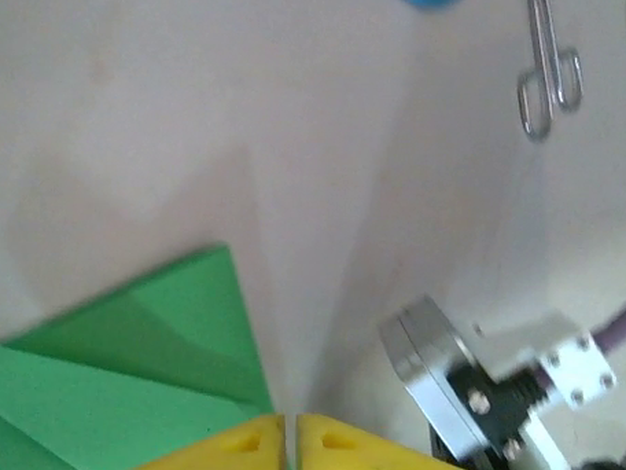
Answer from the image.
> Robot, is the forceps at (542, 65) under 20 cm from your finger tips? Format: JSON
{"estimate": false}
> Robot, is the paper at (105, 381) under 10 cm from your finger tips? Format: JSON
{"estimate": true}
